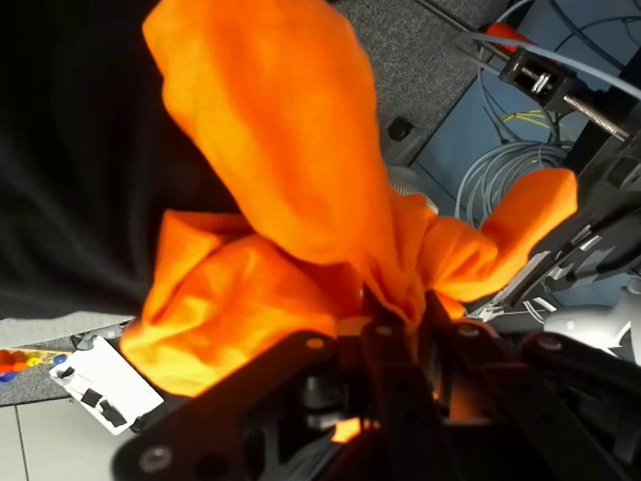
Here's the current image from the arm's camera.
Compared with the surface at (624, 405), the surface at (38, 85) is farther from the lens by 4 cm.
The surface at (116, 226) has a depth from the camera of 16 cm.
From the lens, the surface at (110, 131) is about 16 cm away.
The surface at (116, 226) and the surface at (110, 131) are 3 cm apart.
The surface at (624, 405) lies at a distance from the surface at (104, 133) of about 16 cm.
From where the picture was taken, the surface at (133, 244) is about 16 cm away.
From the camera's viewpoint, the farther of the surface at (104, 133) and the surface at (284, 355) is the surface at (104, 133).
